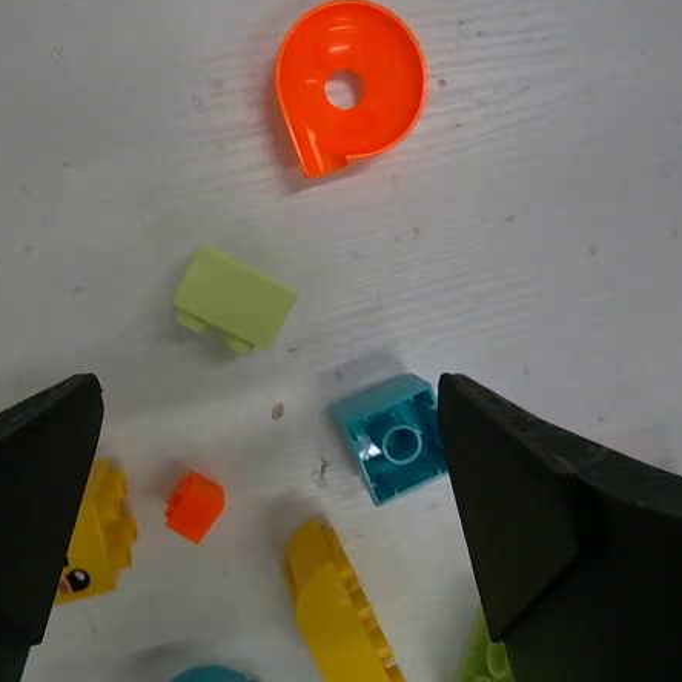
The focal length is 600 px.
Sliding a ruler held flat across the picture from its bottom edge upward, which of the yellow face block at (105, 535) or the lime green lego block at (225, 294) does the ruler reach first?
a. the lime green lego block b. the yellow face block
b

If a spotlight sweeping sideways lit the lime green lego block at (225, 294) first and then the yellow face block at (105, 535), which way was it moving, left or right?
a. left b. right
a

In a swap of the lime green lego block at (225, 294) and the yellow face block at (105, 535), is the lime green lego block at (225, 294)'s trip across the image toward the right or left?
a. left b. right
a

